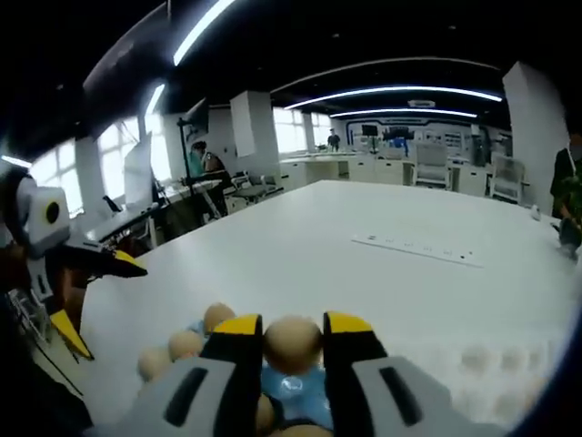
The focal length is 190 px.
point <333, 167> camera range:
3.450 metres
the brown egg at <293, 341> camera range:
0.089 metres
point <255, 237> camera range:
0.461 metres
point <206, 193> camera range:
1.970 metres
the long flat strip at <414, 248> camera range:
0.317 metres
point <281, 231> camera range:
0.473 metres
